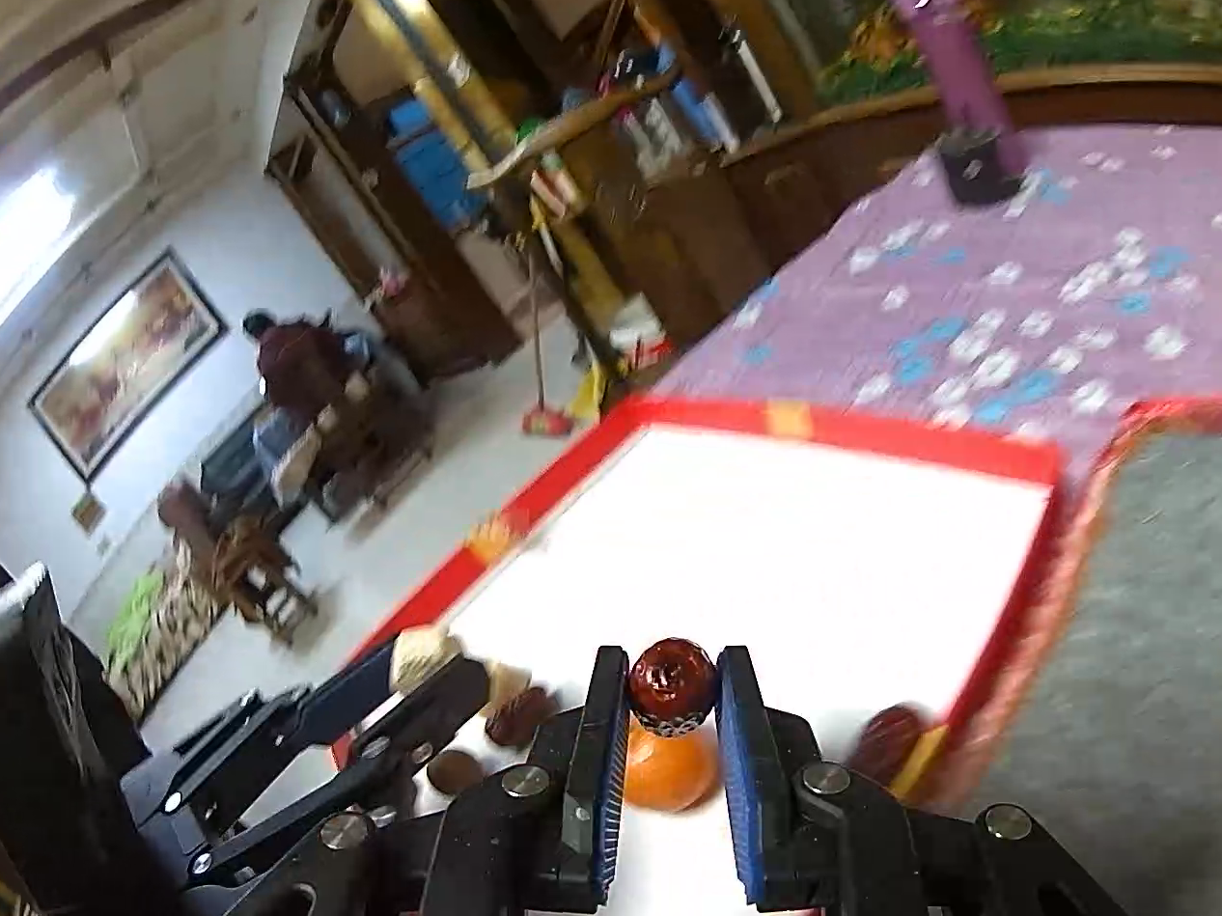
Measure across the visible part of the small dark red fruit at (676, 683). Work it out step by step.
True size ≈ 1.8 cm
Opposite edges: (635, 715), (709, 659)
Size in pixels = √((709 − 635)² + (715 − 659)²) = 93 px
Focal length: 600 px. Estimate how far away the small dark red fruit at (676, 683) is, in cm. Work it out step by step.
Depth = focal length × true size / size in pixels = 600 × 1.8 / 93 = 11.6 cm
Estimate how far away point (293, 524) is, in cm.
369.0
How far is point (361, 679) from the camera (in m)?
0.175
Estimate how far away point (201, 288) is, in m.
3.403
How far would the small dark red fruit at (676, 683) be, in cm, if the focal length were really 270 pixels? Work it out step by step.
Depth = focal length × true size / size in pixels = 270 × 1.8 / 93 = 5.2 cm
